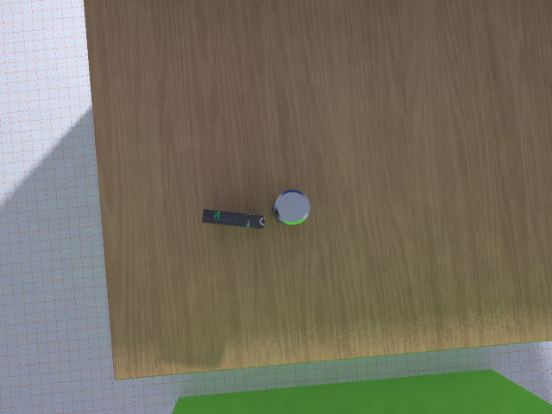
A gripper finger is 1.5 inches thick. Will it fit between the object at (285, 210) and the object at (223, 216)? no
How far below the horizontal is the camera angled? 87°
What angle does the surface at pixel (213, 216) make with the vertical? 90°
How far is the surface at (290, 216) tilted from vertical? 89°
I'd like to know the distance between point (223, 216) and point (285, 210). 3.7 inches
